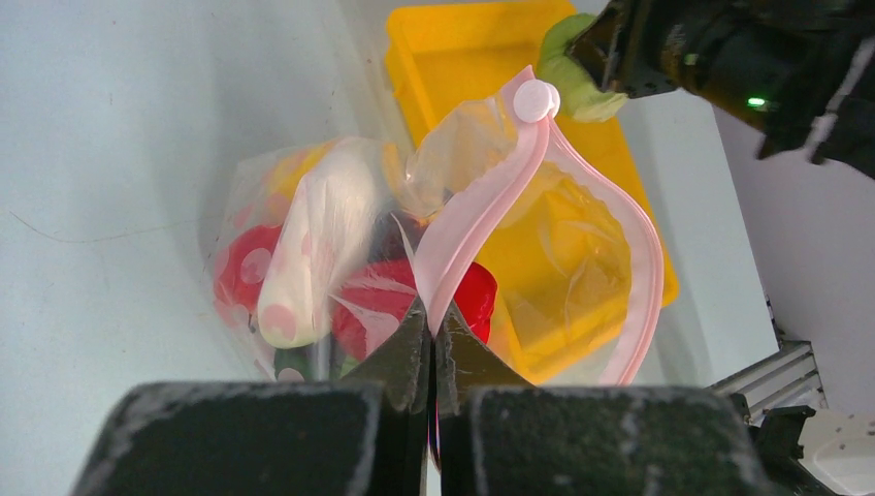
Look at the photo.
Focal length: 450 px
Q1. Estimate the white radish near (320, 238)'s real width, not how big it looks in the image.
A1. 0.051 m.

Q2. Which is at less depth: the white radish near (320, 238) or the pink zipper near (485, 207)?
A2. The pink zipper.

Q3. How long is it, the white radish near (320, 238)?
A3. 0.141 m.

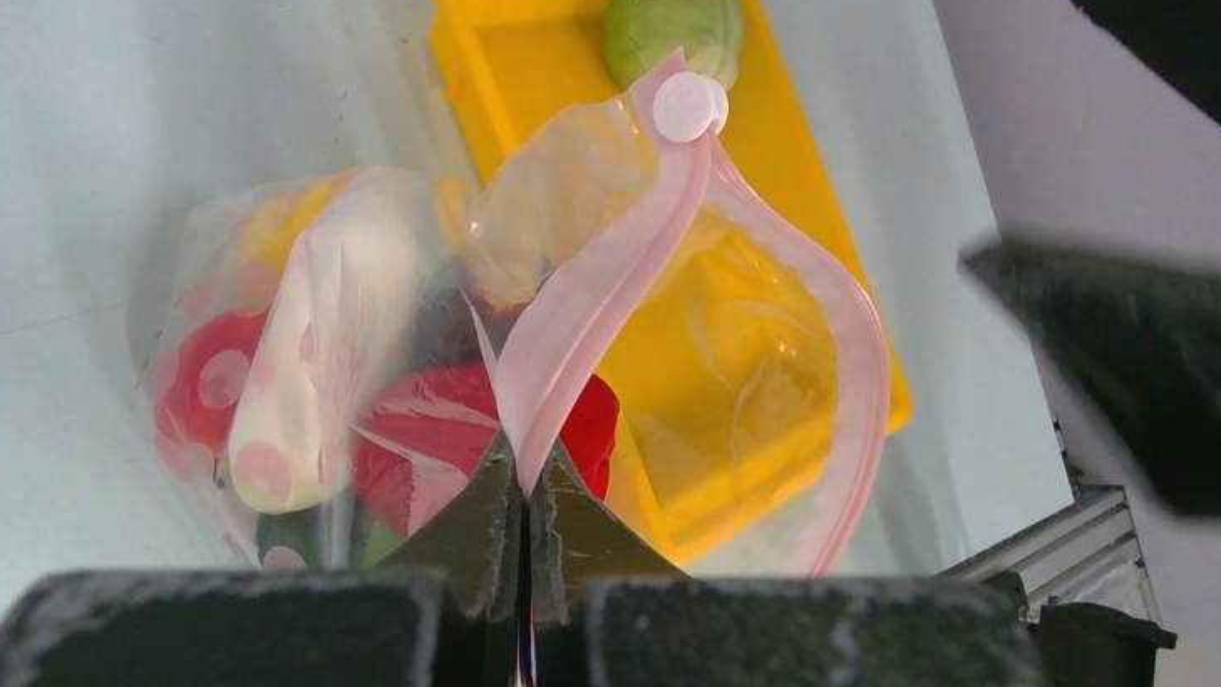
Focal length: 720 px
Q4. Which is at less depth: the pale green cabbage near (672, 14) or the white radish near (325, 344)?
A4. The white radish.

